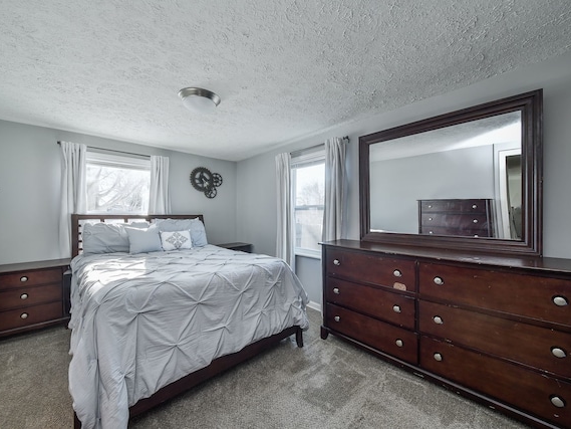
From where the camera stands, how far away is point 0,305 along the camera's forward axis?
2303 mm

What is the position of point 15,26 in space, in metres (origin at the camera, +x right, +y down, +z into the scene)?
(-1.53, -1.06, 1.34)

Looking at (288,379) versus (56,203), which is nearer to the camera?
(288,379)

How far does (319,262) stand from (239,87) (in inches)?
89.1

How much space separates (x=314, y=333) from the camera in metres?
2.66

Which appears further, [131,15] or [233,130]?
[233,130]

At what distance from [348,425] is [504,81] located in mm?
2658

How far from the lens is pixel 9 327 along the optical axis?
2.35m

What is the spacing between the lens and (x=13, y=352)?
2165 mm

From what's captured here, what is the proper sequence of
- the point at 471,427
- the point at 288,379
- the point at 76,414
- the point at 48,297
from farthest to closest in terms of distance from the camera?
the point at 48,297 > the point at 288,379 > the point at 471,427 > the point at 76,414

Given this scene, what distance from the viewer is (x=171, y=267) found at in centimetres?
212

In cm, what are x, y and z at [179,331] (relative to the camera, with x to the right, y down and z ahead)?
(-71, 77, 160)

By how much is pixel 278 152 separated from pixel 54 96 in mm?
2606

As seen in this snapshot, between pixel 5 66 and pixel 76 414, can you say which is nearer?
pixel 76 414

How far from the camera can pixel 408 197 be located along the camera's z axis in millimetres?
2444

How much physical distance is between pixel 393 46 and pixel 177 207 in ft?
11.5

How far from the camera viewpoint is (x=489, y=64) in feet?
5.98

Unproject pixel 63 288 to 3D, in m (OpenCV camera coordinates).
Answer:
(-2.46, 0.82, 2.64)

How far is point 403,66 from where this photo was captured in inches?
72.1

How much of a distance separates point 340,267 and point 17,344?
322 cm

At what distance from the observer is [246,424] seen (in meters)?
1.50

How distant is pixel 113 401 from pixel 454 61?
9.74 ft

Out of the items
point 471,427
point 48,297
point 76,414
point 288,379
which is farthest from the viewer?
point 48,297
